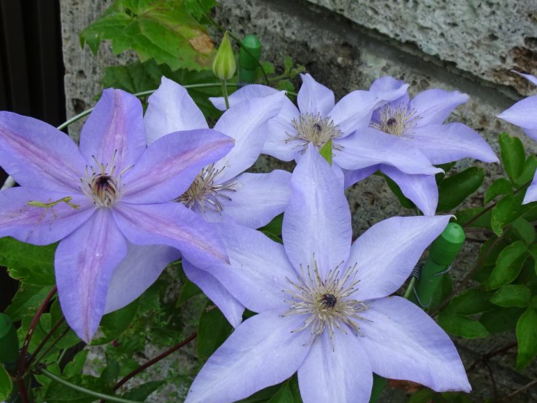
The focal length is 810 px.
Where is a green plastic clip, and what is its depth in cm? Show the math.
Location: (438, 263)
Endpoints: (419, 304), (456, 223)
Size in pixels = √((456 − 419)² + (304 − 223)²) = 89 px
True size ≈ 4.0 cm
Depth = focal length × true size ÷ size in pixels = 810 × 4.0 ÷ 89 = 36.4 cm
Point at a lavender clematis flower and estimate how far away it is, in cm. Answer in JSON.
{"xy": [327, 313], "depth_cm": 36.8}
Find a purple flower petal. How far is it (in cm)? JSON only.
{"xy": [337, 397], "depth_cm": 35.0}
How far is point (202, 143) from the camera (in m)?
0.344
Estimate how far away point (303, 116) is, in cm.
46.3
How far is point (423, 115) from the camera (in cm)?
48.3
